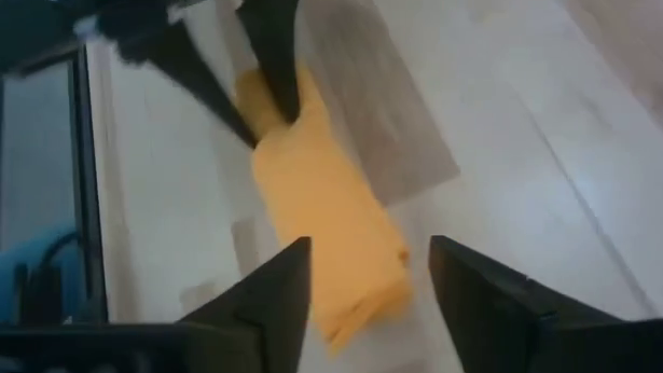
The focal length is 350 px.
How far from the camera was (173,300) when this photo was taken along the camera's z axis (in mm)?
208

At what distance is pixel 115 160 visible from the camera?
0.843 feet

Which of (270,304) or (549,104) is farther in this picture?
(549,104)

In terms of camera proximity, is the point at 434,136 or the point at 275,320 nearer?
the point at 275,320

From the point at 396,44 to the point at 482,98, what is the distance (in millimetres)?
64

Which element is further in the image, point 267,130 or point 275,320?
point 267,130

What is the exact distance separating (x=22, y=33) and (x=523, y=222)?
225 millimetres

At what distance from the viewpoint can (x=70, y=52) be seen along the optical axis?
5.71 inches

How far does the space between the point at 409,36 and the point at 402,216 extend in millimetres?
113

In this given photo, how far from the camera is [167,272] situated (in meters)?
0.215

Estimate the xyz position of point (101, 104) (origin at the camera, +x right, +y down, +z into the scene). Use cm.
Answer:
(-18.2, -6.5, 27.9)

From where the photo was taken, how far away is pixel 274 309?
63 millimetres

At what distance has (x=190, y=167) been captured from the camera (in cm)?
23.4

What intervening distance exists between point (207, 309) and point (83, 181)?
0.257 m

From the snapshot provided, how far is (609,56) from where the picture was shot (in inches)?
6.90

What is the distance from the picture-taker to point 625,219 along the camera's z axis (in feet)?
0.498

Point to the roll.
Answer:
[321, 223]

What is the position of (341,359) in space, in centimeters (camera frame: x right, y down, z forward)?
(0.5, 8.5, 17.1)
